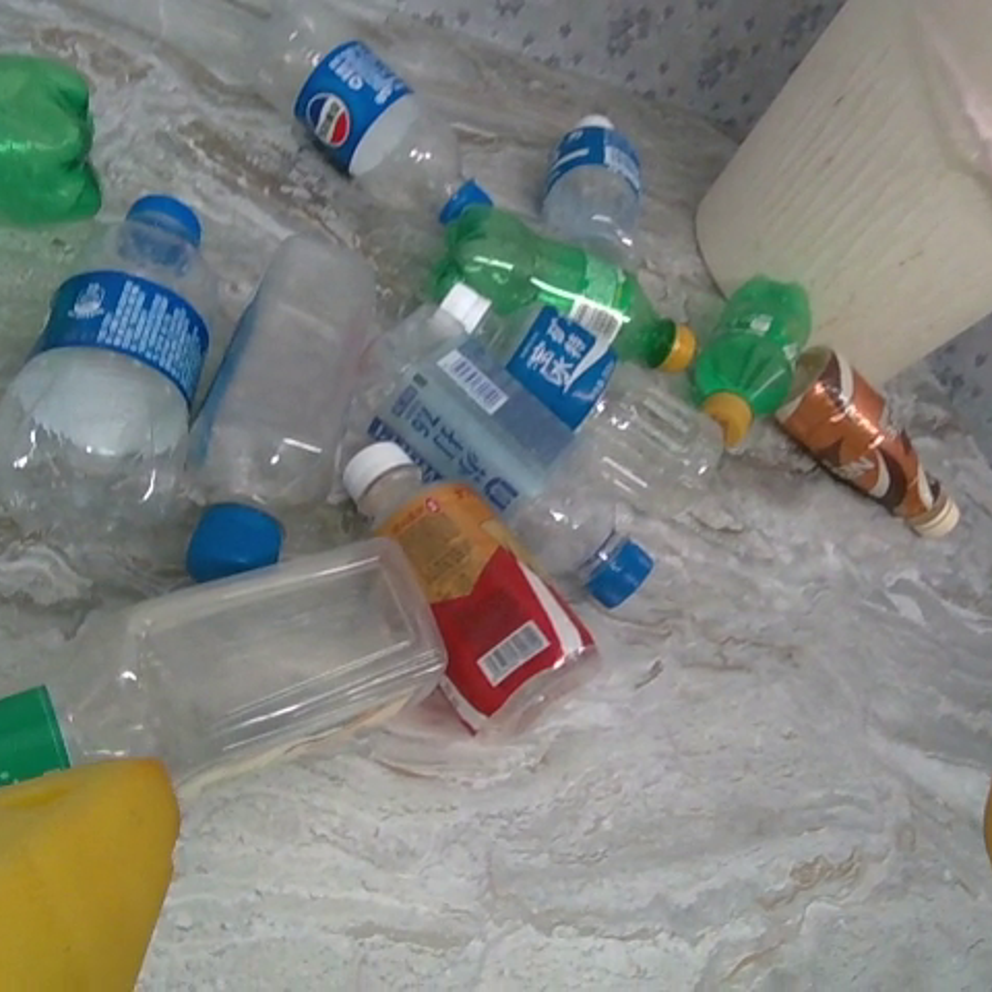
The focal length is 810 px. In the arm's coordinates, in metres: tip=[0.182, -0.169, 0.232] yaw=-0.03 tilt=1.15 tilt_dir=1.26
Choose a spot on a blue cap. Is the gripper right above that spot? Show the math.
Blue cap: at (236, 538)
Where the gripper would land: (205, 973)
Gap right in the image ≈ -0.029 m (as if seen from straight overhead; perspective puts the point's pixel right of the landing spot)
Gap up in the image ≈ 0.129 m
Image right, in the arm's axes = (cos(yaw), sin(yaw)) = (cos(-0.03), sin(-0.03)) = (1.000, -0.030)
Image up, in the arm's axes = (-sin(yaw), cos(yaw)) = (0.030, 1.000)
Move = gap right × image right + gap up × image up = -0.029 × (1.000, -0.030) + 0.129 × (0.030, 1.000) = (-0.025, 0.130) m
New position = tip + move = (0.182, -0.169) + (-0.025, 0.130) = (0.157, -0.039) m
Distance to move = √((-0.025)² + 0.130²) = 0.132 m
Lined up (within 0.02 m)? 0.132 ≥ 0.02, so no
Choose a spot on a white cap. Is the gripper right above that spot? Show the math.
White cap: at (383, 455)
Where the gripper would land: (205, 973)
Gap right in the image ≈ 0.019 m
Gap up in the image ≈ 0.193 m
Image right, in the arm's axes = (cos(yaw), sin(yaw)) = (cos(-0.03), sin(-0.03)) = (1.000, -0.030)
Image up, in the arm's axes = (-sin(yaw), cos(yaw)) = (0.030, 1.000)
Move = gap right × image right + gap up × image up = 0.019 × (1.000, -0.030) + 0.193 × (0.030, 1.000) = (0.025, 0.192) m
New position = tip + move = (0.182, -0.169) + (0.025, 0.192) = (0.207, 0.023) m
Distance to move = √(0.025² + 0.192²) = 0.194 m
Lined up (within 0.02 m)? 0.194 ≥ 0.02, so no
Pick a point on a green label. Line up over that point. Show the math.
Green label: at (15, 728)
Where the gripper would land: (205, 973)
Gap right in the image ≈ -0.072 m
Gap up in the image ≈ 0.052 m
Image right, in the arm's axes = (cos(yaw), sin(yaw)) = (cos(-0.03), sin(-0.03)) = (1.000, -0.030)
Image up, in the arm's axes = (-sin(yaw), cos(yaw)) = (0.030, 1.000)
Move = gap right × image right + gap up × image up = -0.072 × (1.000, -0.030) + 0.052 × (0.030, 1.000) = (-0.070, 0.054) m
New position = tip + move = (0.182, -0.169) + (-0.070, 0.054) = (0.112, -0.115) m
Distance to move = √((-0.070)² + 0.054²) = 0.088 m
Lined up before the move (within 0.02 m)? 0.088 ≥ 0.02, so no
